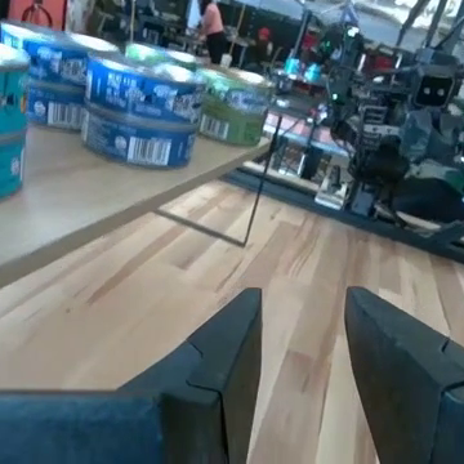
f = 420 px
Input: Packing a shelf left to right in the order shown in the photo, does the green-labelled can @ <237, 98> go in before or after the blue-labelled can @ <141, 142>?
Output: after
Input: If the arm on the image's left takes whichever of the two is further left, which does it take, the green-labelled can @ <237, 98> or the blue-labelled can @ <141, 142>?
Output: the blue-labelled can
